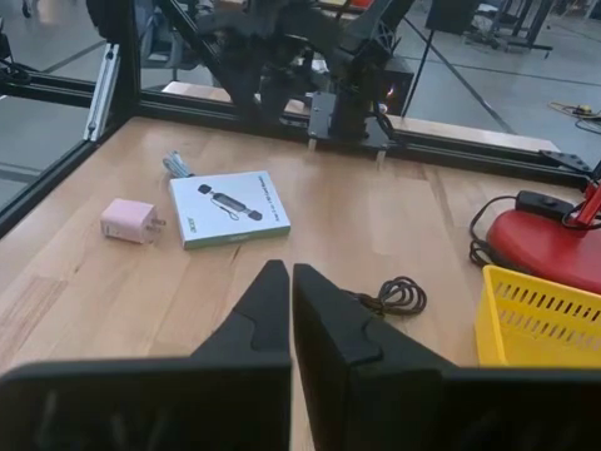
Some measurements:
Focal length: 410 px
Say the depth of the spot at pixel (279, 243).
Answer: 438mm
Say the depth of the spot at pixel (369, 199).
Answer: 544mm
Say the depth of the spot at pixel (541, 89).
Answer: 4328mm
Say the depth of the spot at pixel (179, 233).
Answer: 422mm
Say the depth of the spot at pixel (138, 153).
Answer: 545mm
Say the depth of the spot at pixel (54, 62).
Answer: 3003mm
